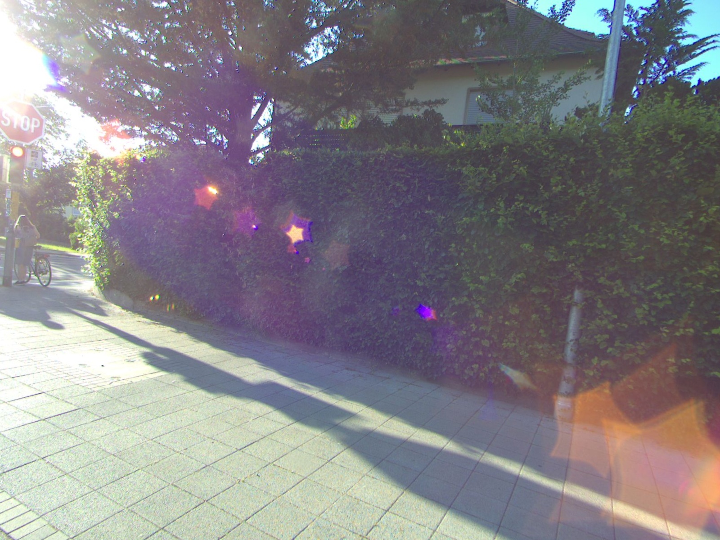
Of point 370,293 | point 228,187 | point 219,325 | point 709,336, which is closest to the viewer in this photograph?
point 709,336

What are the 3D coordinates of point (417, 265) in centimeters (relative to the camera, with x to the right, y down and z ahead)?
(71, -5, 560)

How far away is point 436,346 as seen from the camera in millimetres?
5602

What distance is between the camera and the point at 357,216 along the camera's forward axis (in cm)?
597

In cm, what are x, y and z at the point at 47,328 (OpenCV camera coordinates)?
(-452, 82, 620)

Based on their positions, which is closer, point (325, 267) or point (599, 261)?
point (599, 261)

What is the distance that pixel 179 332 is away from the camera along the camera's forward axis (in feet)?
22.4

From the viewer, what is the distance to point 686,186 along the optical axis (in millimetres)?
4421

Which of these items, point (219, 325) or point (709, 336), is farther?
point (219, 325)

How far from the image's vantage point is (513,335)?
16.9 feet

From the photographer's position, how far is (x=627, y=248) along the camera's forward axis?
15.2 feet

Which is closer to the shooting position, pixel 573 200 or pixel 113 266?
pixel 573 200

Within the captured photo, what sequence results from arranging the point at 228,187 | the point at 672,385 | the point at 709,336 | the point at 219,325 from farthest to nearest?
1. the point at 219,325
2. the point at 228,187
3. the point at 672,385
4. the point at 709,336

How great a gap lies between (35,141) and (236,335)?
7.27 m

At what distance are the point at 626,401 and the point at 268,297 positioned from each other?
15.4 feet

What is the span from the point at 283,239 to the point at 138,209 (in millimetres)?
3140

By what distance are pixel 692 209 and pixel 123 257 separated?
27.7ft

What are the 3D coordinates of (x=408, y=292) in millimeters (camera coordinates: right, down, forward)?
(617, 278, 5712)

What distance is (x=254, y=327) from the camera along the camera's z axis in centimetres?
697

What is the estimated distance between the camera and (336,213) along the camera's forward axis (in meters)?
6.13

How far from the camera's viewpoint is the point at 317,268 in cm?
632

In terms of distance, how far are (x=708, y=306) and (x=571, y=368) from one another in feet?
4.34

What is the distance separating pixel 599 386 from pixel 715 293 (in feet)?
4.32
